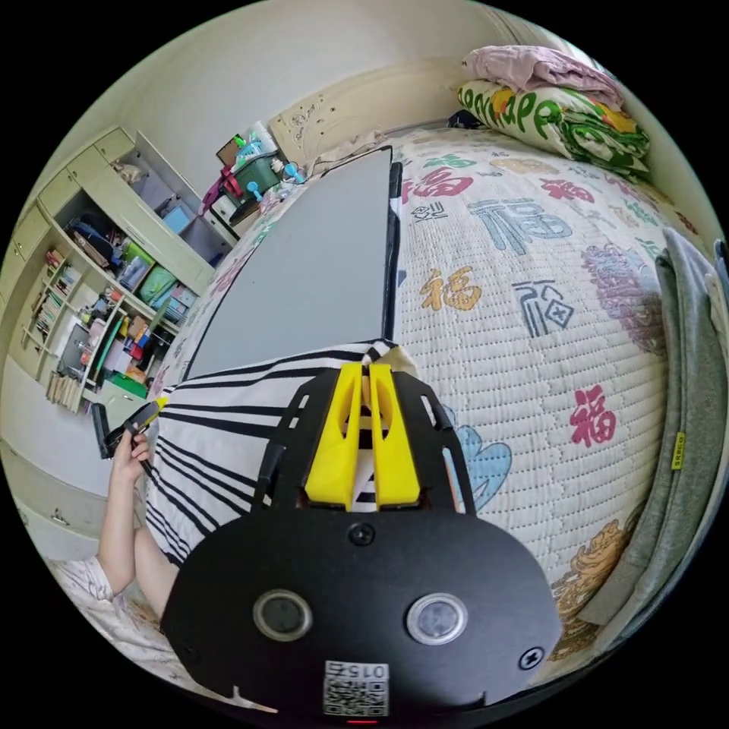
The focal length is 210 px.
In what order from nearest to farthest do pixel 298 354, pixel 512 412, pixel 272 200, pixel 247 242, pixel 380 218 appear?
pixel 512 412 → pixel 298 354 → pixel 380 218 → pixel 247 242 → pixel 272 200

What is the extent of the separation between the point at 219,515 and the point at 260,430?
169 millimetres

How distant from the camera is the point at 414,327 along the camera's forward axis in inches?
11.36

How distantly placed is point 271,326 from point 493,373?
40.0cm

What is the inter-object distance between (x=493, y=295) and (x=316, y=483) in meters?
0.310

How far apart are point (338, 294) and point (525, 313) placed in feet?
0.970

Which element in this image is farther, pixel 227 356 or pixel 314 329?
pixel 227 356

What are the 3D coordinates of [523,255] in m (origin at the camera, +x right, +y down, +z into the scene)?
(0.264, -0.183, 0.261)

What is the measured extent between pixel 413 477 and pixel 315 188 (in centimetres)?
146.5

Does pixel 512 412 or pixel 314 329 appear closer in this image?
pixel 512 412

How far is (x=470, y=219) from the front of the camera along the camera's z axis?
1.128 feet

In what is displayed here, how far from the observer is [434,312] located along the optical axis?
284mm

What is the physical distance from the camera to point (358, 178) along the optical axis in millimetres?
728

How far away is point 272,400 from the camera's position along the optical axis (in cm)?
28.9

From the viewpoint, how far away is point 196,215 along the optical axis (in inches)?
89.32

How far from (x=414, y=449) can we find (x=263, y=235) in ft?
4.119

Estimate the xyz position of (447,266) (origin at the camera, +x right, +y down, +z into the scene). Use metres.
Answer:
(0.141, -0.166, 0.311)

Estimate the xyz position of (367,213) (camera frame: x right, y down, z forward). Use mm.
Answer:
(16, -410, 481)

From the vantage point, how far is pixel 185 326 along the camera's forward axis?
877 mm

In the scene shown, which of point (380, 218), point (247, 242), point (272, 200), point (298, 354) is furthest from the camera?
point (272, 200)

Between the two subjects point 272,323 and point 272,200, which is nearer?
point 272,323

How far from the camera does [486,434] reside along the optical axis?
201 mm

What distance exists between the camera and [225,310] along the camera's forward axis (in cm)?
59.9
